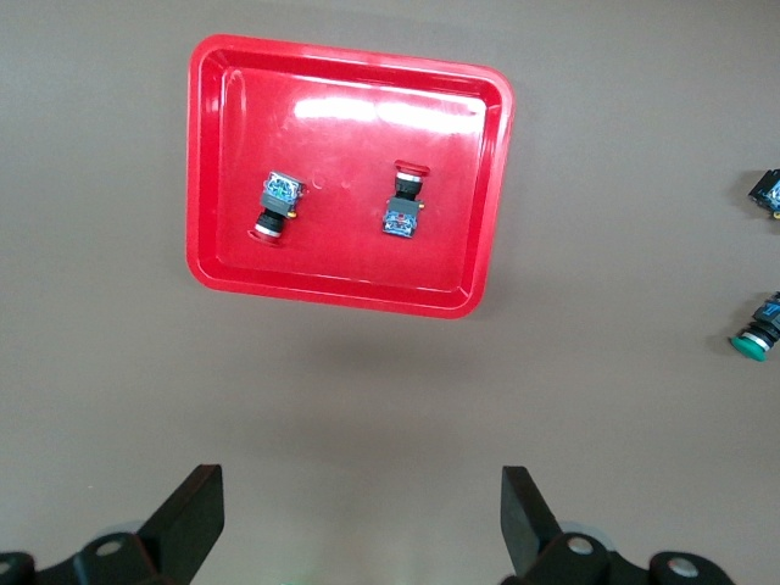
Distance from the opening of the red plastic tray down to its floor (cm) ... 2.9 centimeters
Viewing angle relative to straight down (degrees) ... 13 deg
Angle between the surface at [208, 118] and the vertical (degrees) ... 26 deg
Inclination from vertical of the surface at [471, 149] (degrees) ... 88 deg
